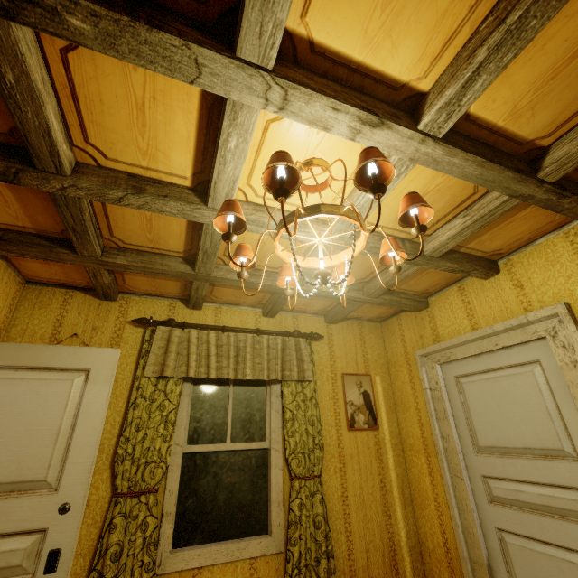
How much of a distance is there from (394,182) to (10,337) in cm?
334

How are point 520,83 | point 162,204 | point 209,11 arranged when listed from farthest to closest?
point 162,204 > point 520,83 > point 209,11

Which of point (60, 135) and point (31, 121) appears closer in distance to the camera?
point (31, 121)

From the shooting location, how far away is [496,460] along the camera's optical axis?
2.50 meters

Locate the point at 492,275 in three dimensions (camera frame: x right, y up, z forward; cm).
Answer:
(189, 12, 268)

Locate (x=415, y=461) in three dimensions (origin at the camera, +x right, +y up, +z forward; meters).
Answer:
(1.42, -1.92, 3.23)

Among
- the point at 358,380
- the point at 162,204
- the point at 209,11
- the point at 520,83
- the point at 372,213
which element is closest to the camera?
the point at 209,11

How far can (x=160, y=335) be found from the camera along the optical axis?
9.27 ft

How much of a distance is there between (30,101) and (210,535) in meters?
3.25

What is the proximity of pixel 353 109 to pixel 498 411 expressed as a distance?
9.00 ft

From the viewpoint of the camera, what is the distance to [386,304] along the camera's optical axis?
324cm

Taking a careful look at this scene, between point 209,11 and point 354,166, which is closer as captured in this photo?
point 209,11

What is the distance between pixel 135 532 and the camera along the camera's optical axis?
2217mm

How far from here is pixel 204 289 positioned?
110 inches

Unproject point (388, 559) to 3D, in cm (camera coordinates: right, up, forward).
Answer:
(99, -269, 288)

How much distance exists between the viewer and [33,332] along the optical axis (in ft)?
8.57

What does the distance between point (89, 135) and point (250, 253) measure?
3.22ft

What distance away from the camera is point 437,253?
2.32m

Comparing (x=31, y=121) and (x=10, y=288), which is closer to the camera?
(x=31, y=121)

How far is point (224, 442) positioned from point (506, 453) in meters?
2.53

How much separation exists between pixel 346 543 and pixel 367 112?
11.8 ft

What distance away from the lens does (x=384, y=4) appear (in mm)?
1029

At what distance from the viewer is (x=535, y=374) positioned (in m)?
2.32
